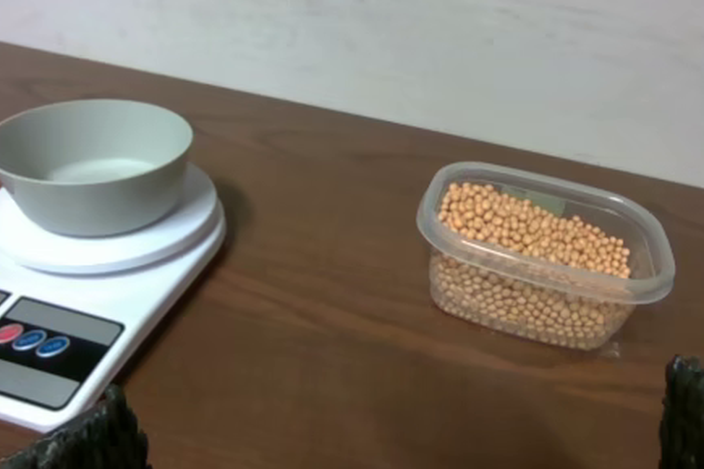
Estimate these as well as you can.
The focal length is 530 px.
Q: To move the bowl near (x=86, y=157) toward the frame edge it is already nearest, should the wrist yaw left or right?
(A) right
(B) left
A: (A)
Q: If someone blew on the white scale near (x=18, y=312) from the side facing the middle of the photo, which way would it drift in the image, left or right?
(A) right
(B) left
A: (B)
